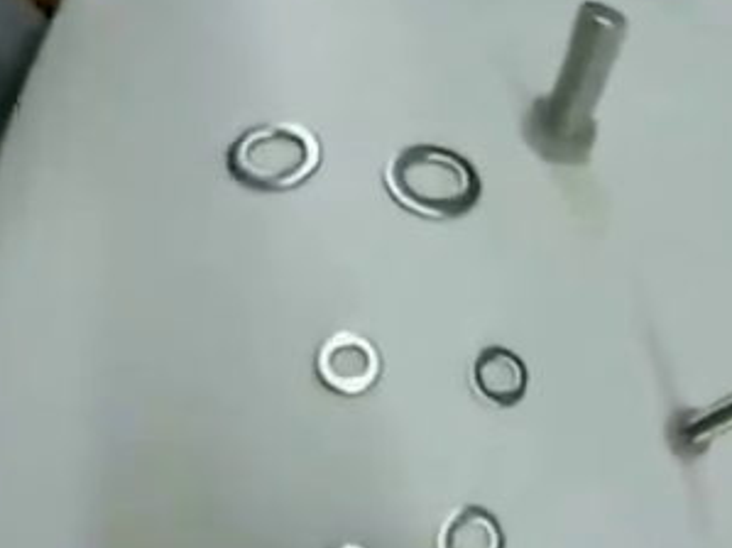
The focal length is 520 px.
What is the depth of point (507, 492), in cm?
13.3
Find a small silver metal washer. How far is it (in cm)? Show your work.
Pixel: (343, 343)
Edges: (319, 350), (376, 378)
Size in pixels = sqrt((376 - 319)^2 + (378 - 350)^2) = 64 px
Actual size ≈ 1.9 cm
Distance = focal length * actual size / size in pixels = 520 * 1.9 / 64 = 15.4 cm
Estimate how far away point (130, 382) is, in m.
0.151
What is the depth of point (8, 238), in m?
0.179
